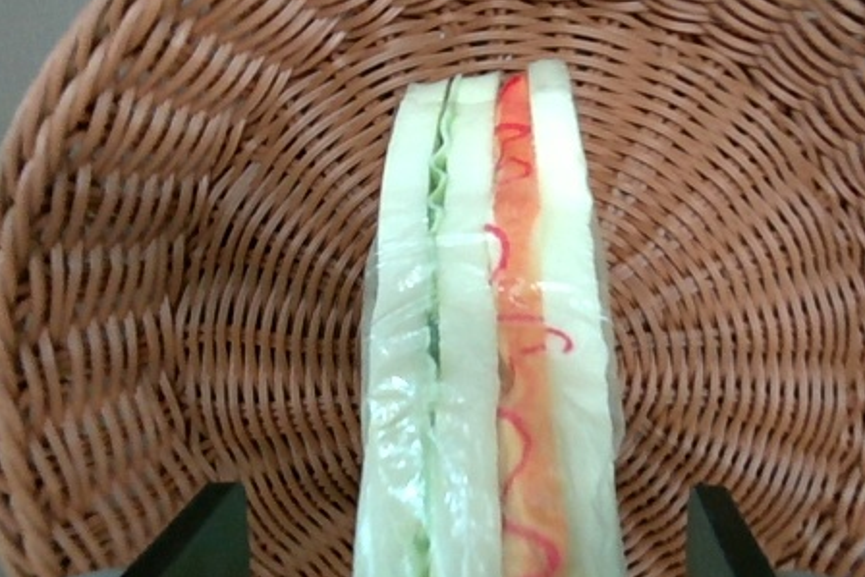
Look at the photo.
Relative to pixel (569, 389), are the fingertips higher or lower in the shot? lower
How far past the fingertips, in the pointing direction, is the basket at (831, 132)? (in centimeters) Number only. 7.3
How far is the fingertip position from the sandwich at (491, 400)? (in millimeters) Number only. 32
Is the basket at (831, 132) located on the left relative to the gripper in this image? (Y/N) N
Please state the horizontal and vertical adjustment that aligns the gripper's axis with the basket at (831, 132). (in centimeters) right 10.3 / up 7.9
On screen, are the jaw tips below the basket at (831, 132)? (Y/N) Y
